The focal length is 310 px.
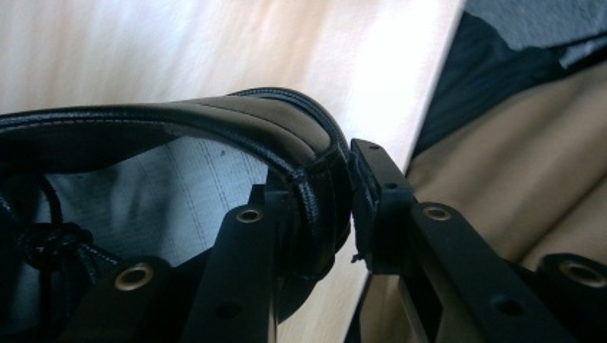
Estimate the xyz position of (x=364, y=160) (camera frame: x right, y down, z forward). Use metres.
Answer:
(0.019, -0.003, 0.097)

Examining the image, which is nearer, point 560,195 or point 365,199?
point 365,199

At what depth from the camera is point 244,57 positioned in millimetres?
187

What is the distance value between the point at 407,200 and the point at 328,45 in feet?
0.467

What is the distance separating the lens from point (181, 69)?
0.184 metres

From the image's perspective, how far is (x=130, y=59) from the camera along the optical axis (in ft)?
0.595

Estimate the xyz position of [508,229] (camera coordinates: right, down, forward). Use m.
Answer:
(0.137, 0.039, 0.204)

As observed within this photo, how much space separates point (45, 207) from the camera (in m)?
0.182

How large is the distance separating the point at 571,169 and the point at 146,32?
282mm

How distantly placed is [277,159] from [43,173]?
16.6cm

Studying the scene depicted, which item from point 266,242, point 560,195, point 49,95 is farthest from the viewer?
point 560,195

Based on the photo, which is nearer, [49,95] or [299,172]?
[299,172]

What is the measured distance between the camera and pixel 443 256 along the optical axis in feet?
0.203

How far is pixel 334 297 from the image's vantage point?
0.202 metres

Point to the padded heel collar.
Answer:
[287, 122]

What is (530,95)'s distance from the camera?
0.239 m

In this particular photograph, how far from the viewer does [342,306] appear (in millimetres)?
203

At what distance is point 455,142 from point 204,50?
19.0cm
